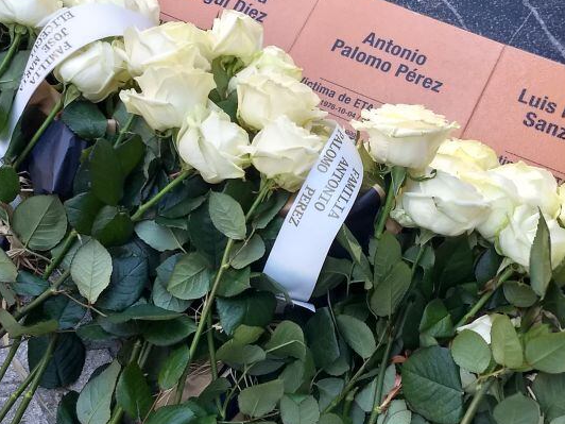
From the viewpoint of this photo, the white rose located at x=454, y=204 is 72.8 cm away.
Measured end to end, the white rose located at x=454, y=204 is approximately 7.6 cm.
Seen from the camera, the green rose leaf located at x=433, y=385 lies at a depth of 72.8 cm.
